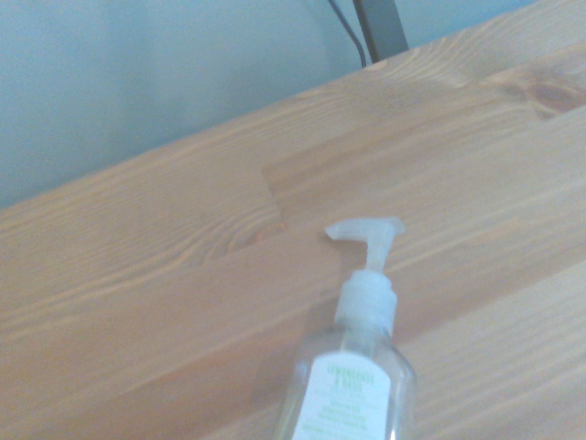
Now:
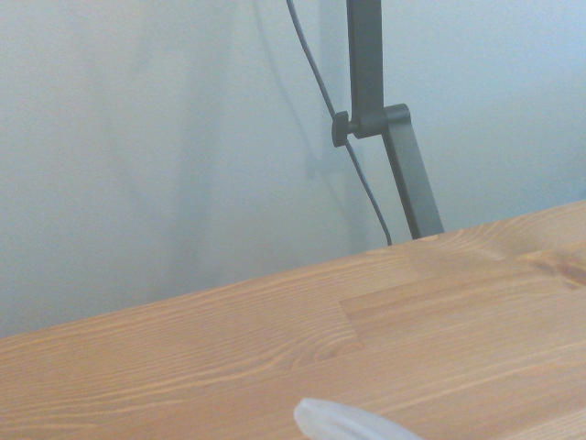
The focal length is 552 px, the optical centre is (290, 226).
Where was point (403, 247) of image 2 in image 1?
[342, 84]
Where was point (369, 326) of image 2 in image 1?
[294, 200]
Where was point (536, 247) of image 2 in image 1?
[508, 62]
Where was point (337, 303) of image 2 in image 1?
[257, 174]
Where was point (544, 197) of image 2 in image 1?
out of view
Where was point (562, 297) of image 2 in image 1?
[532, 132]
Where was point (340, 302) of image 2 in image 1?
[261, 172]
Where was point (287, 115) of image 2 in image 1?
out of view
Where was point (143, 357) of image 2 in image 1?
[34, 267]
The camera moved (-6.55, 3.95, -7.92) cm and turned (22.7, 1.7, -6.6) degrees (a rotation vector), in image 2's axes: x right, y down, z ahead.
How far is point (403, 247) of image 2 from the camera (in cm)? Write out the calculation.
In image 1: (342, 84)
Lens distortion: small
Corrected for the turn = (342, 84) rotated by (-22.7, -1.7, 6.6) degrees = (328, 312)
Shift in x = 328 - 403 = -75 px
Pixels from centre = 328 - 290 = 38 px
Depth = (focal length * move right - pixels from centre * move ahead) / shift = (552 * (-6.55) - 38 * (-7.92)) / (-75) = (-3615.6 - (-300.96)) / (-75) = -3314.64 / (-75) = 44.2 cm
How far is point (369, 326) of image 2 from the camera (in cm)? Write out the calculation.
In image 1: (294, 200)
Lens distortion: small
Corrected for the turn = (294, 200) rotated by (-22.7, -1.7, 6.6) degrees = (267, 426)
Shift in x = 267 - 369 = -102 px
Pixels from centre = 267 - 290 = -23 px
Depth = (focal length * move right - pixels from centre * move ahead) / shift = (552 * (-6.55) - (-23) * (-7.92)) / (-102) = (-3615.6 - 182.16) / (-102) = -3797.76 / (-102) = 37.2 cm
